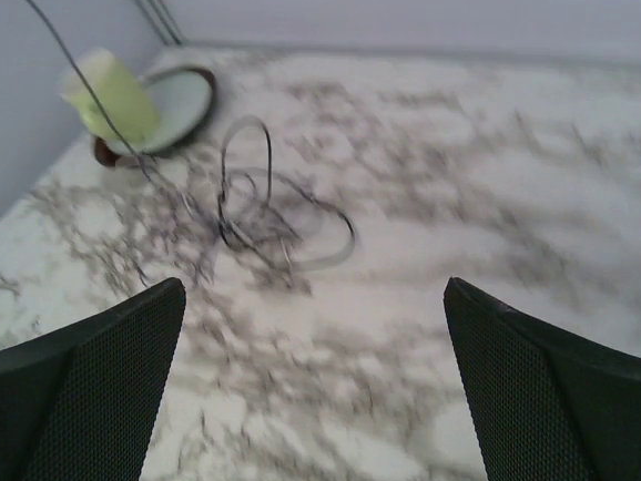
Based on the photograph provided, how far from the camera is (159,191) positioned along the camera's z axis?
0.551 meters

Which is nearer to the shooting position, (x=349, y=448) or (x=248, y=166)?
(x=349, y=448)

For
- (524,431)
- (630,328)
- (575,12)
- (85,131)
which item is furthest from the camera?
(85,131)

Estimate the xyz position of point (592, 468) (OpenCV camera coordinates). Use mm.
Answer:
(45, 37, 71)

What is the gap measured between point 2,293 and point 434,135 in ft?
1.817

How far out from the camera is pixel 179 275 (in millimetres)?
456

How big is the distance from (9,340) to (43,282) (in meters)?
0.075

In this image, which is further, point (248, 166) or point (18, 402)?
point (248, 166)

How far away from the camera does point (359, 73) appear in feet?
1.789

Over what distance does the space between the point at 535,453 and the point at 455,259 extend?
0.277 meters

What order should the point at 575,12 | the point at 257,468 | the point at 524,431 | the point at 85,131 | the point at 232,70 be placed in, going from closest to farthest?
the point at 524,431, the point at 257,468, the point at 575,12, the point at 232,70, the point at 85,131

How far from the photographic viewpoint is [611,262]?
313 millimetres

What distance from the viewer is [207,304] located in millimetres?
420

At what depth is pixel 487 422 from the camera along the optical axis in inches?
4.50

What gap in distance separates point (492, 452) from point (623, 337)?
0.762 ft

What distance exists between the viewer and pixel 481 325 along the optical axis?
118mm

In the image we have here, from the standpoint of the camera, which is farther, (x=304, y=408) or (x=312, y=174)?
(x=312, y=174)

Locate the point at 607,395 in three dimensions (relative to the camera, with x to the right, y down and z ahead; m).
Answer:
(0.044, 0.024, 0.067)

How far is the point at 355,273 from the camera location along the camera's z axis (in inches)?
15.09

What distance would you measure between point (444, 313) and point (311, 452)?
0.466ft

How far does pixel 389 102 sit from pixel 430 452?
0.365 m

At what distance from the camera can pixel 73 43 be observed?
70.5 centimetres

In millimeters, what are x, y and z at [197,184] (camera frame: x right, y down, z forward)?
(-149, -68, 530)
